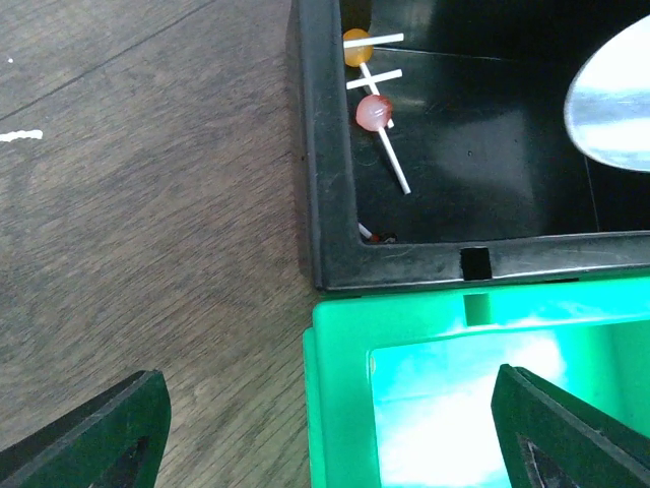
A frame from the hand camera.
Could you tell me how far apart the surface at [11, 217] and the surface at [281, 44] really are?
Answer:
Roughly 12.3cm
Depth check: which is nearer the camera, the surface at [281, 44] or the surface at [151, 281]?
Answer:
The surface at [151, 281]
What is the depth value of the surface at [454, 395]?
Answer:
Roughly 16.1cm
depth from camera for the surface at [348, 156]
Answer:
Roughly 8.2cm
